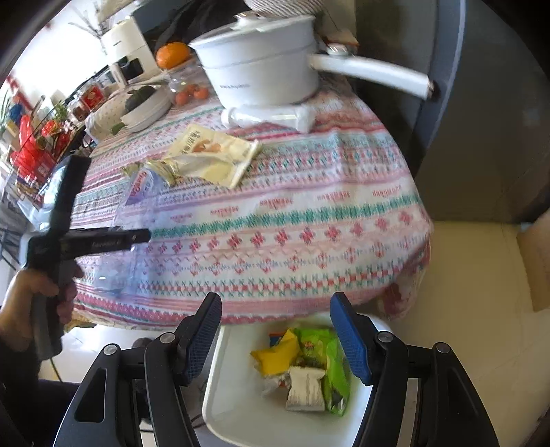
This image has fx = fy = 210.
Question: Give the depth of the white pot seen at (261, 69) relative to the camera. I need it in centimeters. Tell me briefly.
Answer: Around 24.9 centimetres.

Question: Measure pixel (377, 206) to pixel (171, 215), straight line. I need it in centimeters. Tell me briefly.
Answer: About 28.0 centimetres apart.

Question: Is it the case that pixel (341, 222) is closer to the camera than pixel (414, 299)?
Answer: Yes

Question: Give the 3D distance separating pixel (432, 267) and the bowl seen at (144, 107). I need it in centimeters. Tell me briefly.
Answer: About 86.5 centimetres apart.

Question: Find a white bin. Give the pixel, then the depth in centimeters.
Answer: (241, 413), 26.6 centimetres

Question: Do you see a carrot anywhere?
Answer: No

